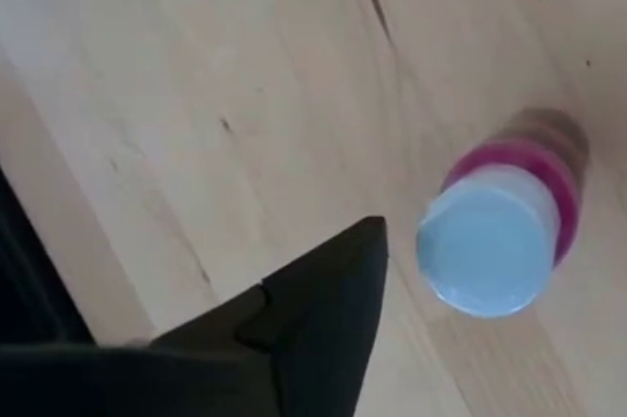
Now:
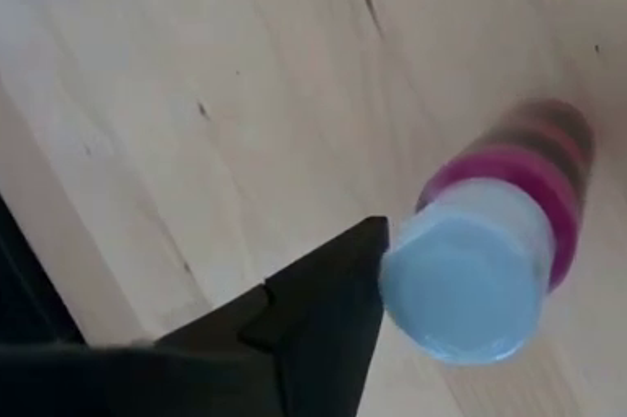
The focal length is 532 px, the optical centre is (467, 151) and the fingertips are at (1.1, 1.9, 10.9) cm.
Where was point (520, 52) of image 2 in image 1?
[520, 66]
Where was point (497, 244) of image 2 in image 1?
[517, 212]
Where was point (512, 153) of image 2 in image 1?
[522, 145]
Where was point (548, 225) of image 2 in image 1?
[555, 208]
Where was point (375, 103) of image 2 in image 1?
[387, 113]
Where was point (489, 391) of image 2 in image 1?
[490, 384]
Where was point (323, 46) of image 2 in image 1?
[340, 62]
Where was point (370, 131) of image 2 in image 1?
[382, 138]
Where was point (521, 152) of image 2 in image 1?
[530, 144]
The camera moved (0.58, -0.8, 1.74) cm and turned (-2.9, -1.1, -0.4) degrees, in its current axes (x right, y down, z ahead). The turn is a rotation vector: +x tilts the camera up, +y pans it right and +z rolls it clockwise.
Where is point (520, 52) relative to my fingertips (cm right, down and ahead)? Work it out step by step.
Match in image 1: (520, 66)
Lens distortion: small
Corrected for the turn = (520, 66) rotated by (2.9, 1.1, 0.4) degrees = (532, 38)
Parallax in y = 38 - 52 = -14 px
Pixels from centre = 38 - 151 = -113 px
Depth = (focal length * move down - pixels from centre * move ahead) / parallax = (532 * (-0.8) - (-113) * 1.74) / (-14) = (-425.6 - (-196.62)) / (-14) = -228.98 / (-14) = 16.4 cm
Right of the camera = (x - centre x) * depth / focal length = (520 - 467) * 16.4 / 532 = 1.6 cm
Down from the camera = (y - centre y) * depth / focal length = (52 - 151) * 16.4 / 532 = -3.1 cm
From the fingertips = (right, down, depth) - fingertips = (1.6, -3.1, 16.4) - (1.1, 1.9, 10.9) = (0.5, -5.0, 5.5) cm
Would the fingertips close on that exact spot? no
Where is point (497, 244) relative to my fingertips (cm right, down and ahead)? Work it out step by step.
Match in image 1: (517, 212)
Lens distortion: small
Corrected for the turn = (517, 212) rotated by (2.9, 1.1, 0.4) degrees = (527, 185)
Parallax in y = 185 - 244 = -59 px
Pixels from centre = 185 - 151 = 34 px
Depth = (focal length * move down - pixels from centre * move ahead) / parallax = (532 * (-0.8) - 34 * 1.74) / (-59) = (-425.6 - 59.16) / (-59) = -484.76 / (-59) = 8.2 cm
Right of the camera = (x - centre x) * depth / focal length = (497 - 467) * 8.2 / 532 = 0.5 cm
Down from the camera = (y - centre y) * depth / focal length = (244 - 151) * 8.2 / 532 = 1.4 cm
From the fingertips = (right, down, depth) - fingertips = (0.5, 1.4, 8.2) - (1.1, 1.9, 10.9) = (-0.6, -0.5, -2.7) cm
Would the fingertips close on that exact spot? maybe
